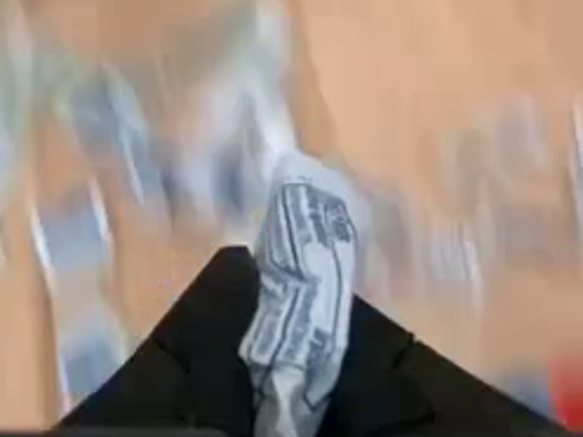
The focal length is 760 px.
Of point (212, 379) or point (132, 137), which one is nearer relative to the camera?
point (212, 379)

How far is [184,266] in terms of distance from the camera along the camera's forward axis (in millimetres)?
446

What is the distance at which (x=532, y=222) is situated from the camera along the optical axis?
0.432 metres

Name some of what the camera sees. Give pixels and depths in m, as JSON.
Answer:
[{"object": "white printed sachet", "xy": [295, 301], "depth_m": 0.086}]

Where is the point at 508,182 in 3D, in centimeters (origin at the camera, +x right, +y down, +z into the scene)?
(11.7, -2.1, 44.2)

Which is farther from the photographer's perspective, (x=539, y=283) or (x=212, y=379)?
(x=539, y=283)

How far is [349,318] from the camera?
8.3 centimetres

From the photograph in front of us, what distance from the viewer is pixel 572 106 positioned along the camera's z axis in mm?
454

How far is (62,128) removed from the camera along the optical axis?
1.612ft

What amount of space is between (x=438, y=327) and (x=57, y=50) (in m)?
0.312

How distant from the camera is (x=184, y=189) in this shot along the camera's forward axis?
464 mm

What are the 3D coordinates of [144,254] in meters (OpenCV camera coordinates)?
(-0.089, 0.022, 0.452)

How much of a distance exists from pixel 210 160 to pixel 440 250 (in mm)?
144

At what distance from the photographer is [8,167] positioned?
0.485 meters

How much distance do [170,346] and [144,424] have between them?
14 millimetres

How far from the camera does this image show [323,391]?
7.8 centimetres

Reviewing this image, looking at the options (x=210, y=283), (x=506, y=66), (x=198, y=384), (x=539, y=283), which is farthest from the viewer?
(x=506, y=66)

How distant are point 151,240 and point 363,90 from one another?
0.521ft
